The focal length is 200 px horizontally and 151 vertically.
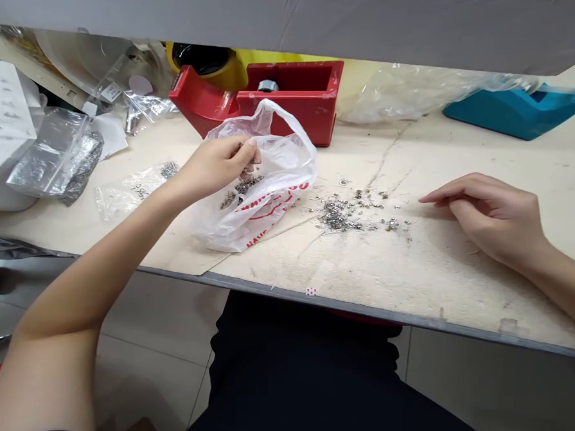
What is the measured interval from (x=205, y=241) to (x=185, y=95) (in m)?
0.238

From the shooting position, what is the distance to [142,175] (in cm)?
31.7

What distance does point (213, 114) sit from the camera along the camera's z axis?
0.884ft

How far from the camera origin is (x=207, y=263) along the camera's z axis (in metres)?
0.272

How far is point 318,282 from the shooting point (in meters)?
0.256

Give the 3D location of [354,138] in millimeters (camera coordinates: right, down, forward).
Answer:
(97, -149, 307)

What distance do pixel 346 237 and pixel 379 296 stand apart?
98mm

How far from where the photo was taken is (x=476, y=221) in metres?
0.202

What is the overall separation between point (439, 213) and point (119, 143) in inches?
20.10

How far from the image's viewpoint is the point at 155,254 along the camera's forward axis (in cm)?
28.5

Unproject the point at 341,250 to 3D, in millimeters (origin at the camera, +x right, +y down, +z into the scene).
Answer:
(67, 60, 264)

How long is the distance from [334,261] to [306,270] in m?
0.038

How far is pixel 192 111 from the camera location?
25.2cm

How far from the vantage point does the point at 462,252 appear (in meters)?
0.253

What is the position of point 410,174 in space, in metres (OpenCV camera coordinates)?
(0.162, -0.073, 0.284)

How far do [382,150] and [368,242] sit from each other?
17.3 centimetres

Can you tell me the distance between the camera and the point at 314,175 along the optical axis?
0.237 meters
